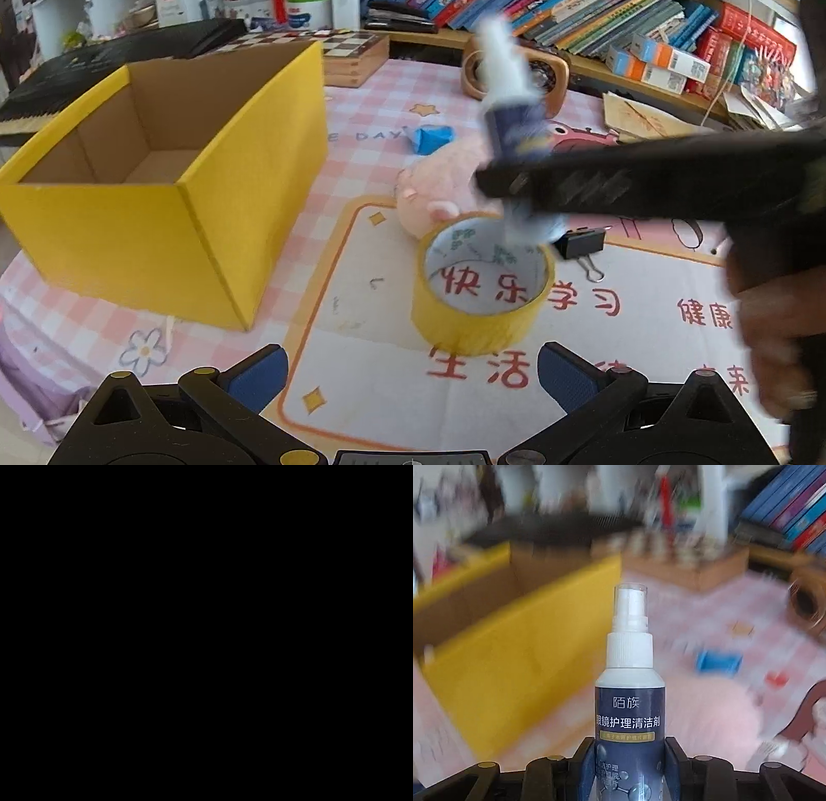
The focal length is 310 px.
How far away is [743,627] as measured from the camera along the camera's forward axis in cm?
39.1

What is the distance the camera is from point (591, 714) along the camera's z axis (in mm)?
298

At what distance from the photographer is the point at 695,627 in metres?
0.404

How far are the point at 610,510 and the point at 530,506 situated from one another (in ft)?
1.910

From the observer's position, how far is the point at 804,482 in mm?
455

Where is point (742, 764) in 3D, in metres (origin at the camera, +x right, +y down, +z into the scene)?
(0.083, 0.087, 0.188)

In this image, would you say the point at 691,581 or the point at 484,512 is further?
the point at 484,512

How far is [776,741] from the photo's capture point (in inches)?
7.22

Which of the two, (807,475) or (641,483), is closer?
(807,475)

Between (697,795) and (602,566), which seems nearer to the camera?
(697,795)

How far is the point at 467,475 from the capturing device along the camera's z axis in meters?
2.151

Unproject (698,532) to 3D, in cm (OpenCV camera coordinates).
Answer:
(17.6, -23.1, 67.8)

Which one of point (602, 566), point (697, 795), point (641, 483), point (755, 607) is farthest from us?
point (641, 483)

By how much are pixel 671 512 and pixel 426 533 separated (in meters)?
2.275

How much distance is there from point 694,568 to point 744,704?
31.1 cm

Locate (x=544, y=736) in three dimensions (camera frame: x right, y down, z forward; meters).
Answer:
(-0.071, 0.096, 0.280)

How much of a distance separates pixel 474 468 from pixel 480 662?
2.631 meters

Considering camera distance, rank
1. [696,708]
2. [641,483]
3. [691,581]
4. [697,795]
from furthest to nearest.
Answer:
[641,483], [691,581], [696,708], [697,795]

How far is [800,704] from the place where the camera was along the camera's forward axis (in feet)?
0.870

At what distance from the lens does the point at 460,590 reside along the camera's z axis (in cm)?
41.9

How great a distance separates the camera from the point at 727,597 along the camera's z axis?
471 mm

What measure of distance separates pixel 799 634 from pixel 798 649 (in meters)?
0.037

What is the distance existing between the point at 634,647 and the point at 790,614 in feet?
1.082
